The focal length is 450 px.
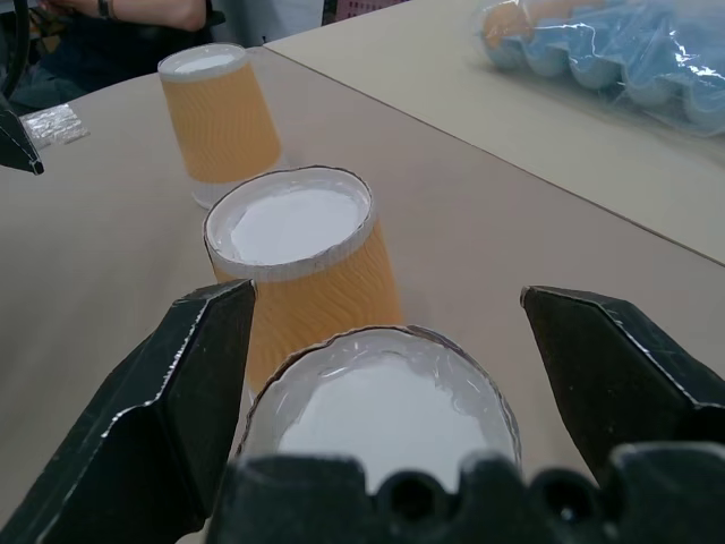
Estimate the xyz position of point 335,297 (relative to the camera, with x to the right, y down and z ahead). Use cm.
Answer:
(-0.6, 0.9, 13.9)

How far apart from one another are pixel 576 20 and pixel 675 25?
7.6 cm

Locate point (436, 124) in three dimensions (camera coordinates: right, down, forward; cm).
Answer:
(6.7, -12.1, 37.3)

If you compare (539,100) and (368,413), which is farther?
(539,100)

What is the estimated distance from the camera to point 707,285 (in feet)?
0.707

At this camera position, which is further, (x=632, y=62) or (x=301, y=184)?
(x=632, y=62)

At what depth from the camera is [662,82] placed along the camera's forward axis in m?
0.308

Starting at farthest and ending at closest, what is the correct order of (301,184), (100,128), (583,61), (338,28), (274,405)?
(338,28), (100,128), (583,61), (301,184), (274,405)

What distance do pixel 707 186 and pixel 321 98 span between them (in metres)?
0.326

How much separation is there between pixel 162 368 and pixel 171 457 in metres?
0.012

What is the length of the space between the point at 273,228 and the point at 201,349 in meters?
0.077

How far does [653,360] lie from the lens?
6.4cm

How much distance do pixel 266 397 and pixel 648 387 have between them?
0.065 m

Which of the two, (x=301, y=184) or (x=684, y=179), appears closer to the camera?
(x=301, y=184)

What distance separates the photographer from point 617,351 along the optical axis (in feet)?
0.230

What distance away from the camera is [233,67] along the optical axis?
0.842 ft

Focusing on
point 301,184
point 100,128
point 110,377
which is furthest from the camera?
point 100,128

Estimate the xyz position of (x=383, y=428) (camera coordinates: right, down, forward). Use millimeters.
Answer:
(5, 32, 89)

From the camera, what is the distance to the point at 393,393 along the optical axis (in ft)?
0.306

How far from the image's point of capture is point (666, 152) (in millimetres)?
306

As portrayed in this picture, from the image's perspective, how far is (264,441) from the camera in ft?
0.267

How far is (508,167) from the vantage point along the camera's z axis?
0.313 m

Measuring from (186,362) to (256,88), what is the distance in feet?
0.809
